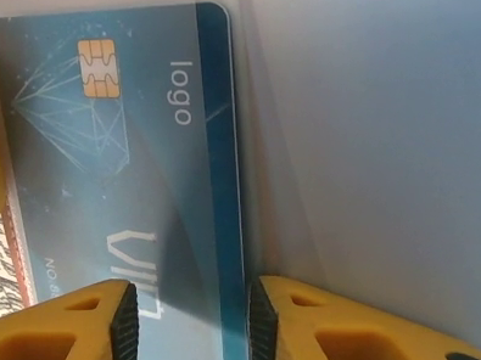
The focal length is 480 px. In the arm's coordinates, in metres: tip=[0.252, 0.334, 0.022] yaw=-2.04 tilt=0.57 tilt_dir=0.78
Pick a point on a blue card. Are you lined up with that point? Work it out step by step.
Blue card: at (118, 141)
Where the gripper would land: (195, 301)
Gap right in the picture ≈ -0.016 m
Gap up in the picture ≈ 0.030 m
Picture right, in the arm's axes = (cos(yaw), sin(yaw)) = (cos(-2.04), sin(-2.04)) = (-0.452, -0.892)
Picture up, in the arm's axes = (-sin(yaw), cos(yaw)) = (0.892, -0.452)
Move = gap right · picture right + gap up · picture up = -0.016 · (-0.452, -0.892) + 0.030 · (0.892, -0.452) = (0.034, 0.001) m
New position = tip + move = (0.252, 0.334) + (0.034, 0.001) = (0.286, 0.335) m
Distance to move = √(0.034² + 0.001²) = 0.034 m
Lined up (within 0.02 m)? 0.034 ≥ 0.02, so no
